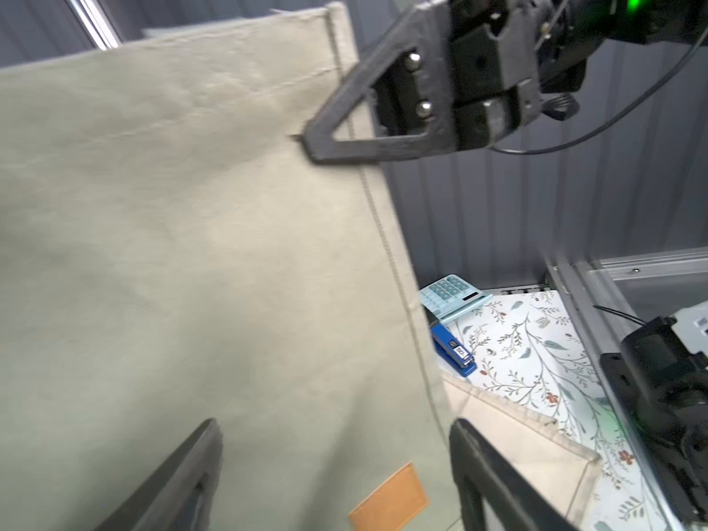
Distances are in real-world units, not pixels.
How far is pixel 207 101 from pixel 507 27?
130 mm

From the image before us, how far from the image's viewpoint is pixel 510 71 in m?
0.137

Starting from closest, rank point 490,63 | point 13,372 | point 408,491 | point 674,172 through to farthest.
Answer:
point 13,372
point 490,63
point 408,491
point 674,172

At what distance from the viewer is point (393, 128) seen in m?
0.168

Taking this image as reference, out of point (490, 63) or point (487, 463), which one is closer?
point (487, 463)

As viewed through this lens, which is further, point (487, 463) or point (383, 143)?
point (383, 143)

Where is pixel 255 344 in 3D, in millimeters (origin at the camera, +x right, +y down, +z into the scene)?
(-49, 36, 145)

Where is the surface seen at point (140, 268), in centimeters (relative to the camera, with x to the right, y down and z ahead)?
(-9.0, 0.1, 11.9)

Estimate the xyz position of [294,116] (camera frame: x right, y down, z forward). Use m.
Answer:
(-0.029, -0.066, 0.139)

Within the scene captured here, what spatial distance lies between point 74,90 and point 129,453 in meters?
0.135

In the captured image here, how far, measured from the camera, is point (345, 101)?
0.458ft

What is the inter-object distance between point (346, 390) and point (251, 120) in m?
0.138

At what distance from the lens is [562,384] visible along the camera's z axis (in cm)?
48.0

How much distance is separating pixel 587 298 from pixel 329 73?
636 millimetres

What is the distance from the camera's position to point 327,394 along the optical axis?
16.3 centimetres

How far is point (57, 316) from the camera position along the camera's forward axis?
0.108 meters

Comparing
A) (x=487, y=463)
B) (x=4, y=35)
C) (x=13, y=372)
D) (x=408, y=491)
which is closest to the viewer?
(x=487, y=463)

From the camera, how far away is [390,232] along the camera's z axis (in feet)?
0.566

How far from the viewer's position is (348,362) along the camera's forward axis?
0.167 metres

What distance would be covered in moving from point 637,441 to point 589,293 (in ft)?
0.835

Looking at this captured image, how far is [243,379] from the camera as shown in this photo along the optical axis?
0.471ft

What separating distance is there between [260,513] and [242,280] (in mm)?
112
